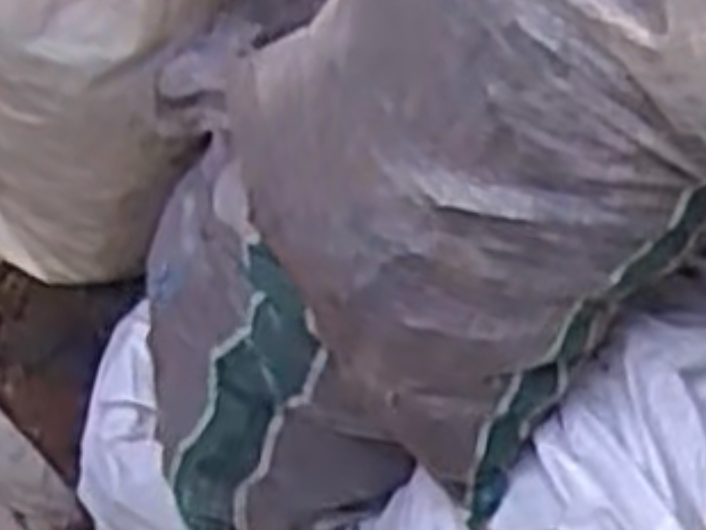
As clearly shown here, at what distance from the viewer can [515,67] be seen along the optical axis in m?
0.689

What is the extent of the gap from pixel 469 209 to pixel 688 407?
0.658 feet

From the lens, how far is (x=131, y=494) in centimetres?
110.5

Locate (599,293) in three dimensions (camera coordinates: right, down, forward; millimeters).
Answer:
(126, 15, 766)

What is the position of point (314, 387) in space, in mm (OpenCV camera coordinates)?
(-23, 74, 916)

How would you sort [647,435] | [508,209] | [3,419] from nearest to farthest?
[508,209] < [647,435] < [3,419]

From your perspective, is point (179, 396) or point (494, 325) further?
point (179, 396)

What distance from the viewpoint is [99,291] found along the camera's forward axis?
4.678 ft

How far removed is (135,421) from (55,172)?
8.12 inches

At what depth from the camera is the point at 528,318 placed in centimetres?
76.0

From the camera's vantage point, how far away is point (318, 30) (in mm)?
818

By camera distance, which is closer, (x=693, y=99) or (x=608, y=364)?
(x=693, y=99)

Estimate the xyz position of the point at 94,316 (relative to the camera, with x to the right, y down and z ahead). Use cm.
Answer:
(-24.2, 4.8, 142.2)

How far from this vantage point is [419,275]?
75.4cm

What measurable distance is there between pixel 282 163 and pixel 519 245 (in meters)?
0.143

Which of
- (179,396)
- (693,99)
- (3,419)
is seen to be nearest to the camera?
(693,99)

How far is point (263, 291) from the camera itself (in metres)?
0.882

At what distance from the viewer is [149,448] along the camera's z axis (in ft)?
3.560

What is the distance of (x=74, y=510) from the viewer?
1.389m

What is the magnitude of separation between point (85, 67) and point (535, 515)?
40.2 cm

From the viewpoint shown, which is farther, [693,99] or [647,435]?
[647,435]

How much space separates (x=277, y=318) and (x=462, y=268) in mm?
173

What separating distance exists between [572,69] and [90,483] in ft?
1.970
